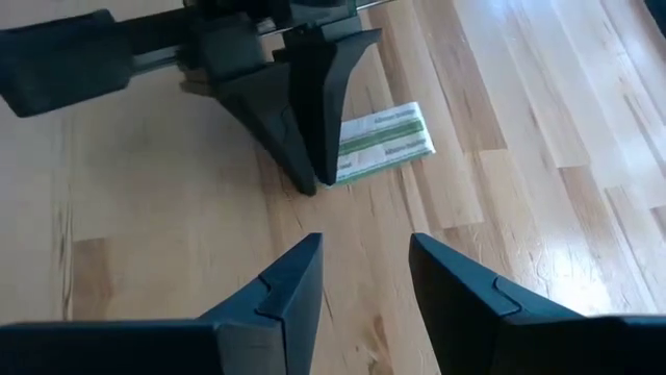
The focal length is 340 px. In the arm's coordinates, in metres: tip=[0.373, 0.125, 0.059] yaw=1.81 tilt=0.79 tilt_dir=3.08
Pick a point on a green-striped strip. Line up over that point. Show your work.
Green-striped strip: pixel (384, 141)
Spot straight below the gripper: (320, 275)
Error right in the image ≈ 0.039 m
Error up in the image ≈ 0.084 m
Image right, in the arm's axes = (cos(yaw), sin(yaw)) = (cos(1.81), sin(1.81)) = (-0.237, 0.972)
Image up, in the arm's axes = (-sin(yaw), cos(yaw)) = (-0.972, -0.237)
Move = error right · image right + error up · image up = 0.039 · (-0.237, 0.972) + 0.084 · (-0.972, -0.237) = (-0.091, 0.018) m
Target = tip + move = (0.373, 0.125) + (-0.091, 0.018) = (0.282, 0.143) m
Distance to move = √((-0.091)² + 0.018²) = 0.093 m
Lined up before the move (within 0.02 m)? 0.093 ≥ 0.02, so no
